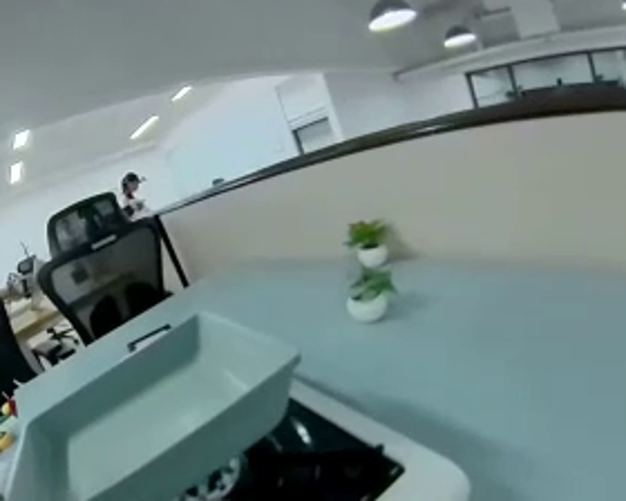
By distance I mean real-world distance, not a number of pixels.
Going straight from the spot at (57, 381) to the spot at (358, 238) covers 31 in.
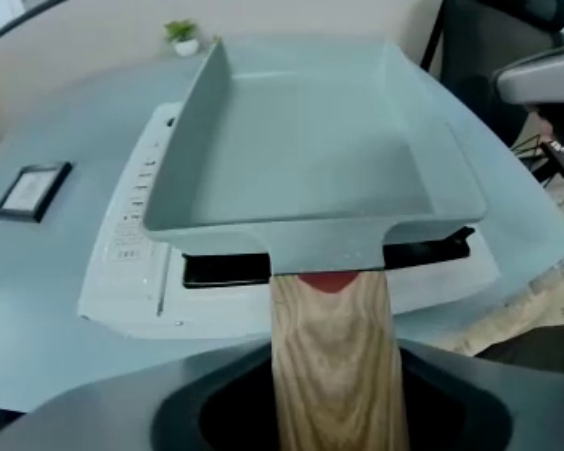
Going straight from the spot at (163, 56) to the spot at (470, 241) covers 33 in.
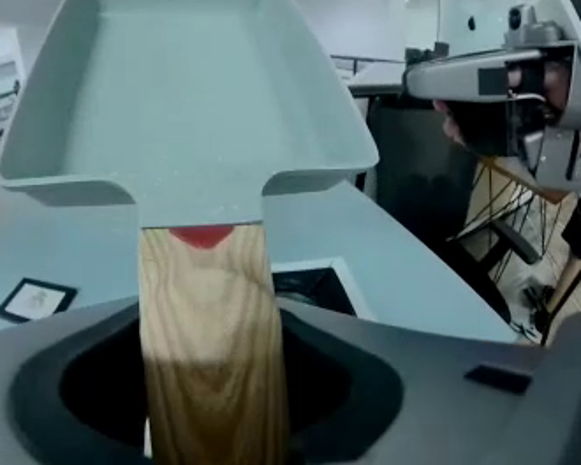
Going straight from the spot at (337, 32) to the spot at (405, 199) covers 202 in.
